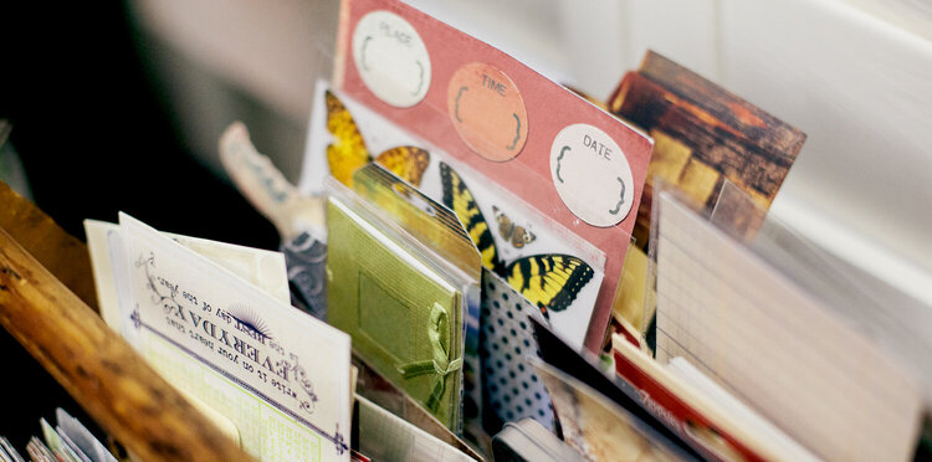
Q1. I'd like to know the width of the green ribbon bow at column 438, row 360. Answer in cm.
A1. 2.4

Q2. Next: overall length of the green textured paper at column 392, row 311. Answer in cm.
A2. 10.0

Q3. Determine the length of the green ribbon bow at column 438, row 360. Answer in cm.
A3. 4.0

